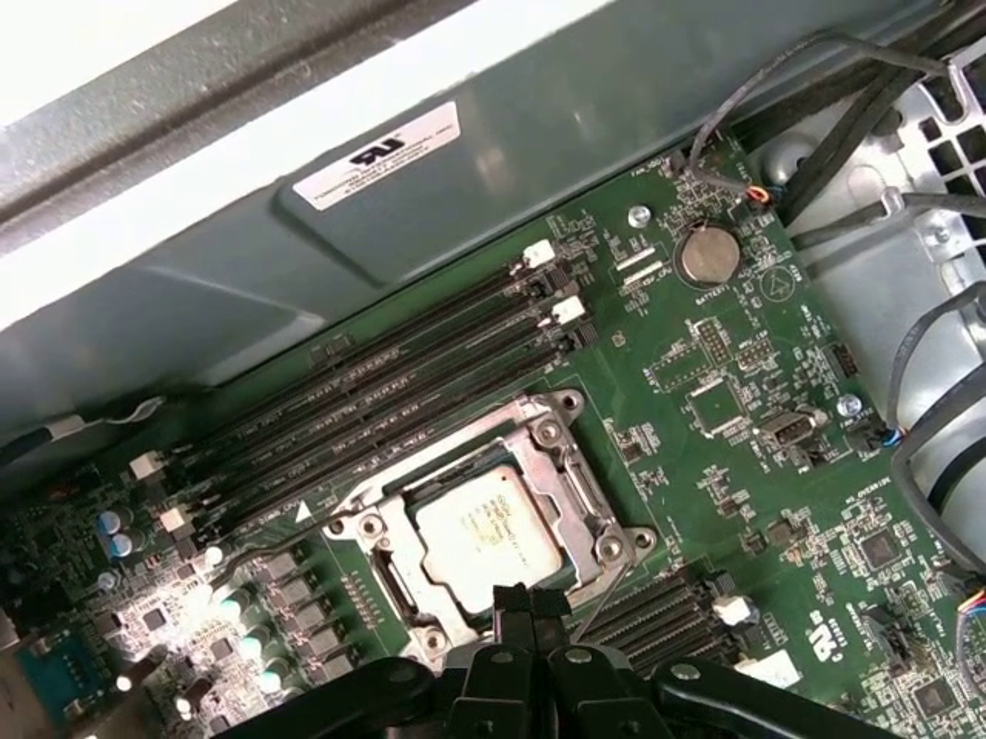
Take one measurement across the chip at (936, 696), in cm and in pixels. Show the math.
True size ≈ 1.3 cm
Opposite edges: (918, 706), (951, 690)
Size in the image = √((951 - 918)² + (706 - 690)²) = 37 px
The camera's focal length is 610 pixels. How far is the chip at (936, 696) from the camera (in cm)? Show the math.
Distance from the camera = focal length × true size / size in the image = 610 × 1.3 / 37 = 21.4 cm
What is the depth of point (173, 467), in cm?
20.7
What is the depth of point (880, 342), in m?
0.230
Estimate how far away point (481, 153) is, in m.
0.129
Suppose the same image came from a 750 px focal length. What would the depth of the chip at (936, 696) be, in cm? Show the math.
Distance from the camera = focal length × true size / size in the image = 750 × 1.3 / 37 = 26.4 cm
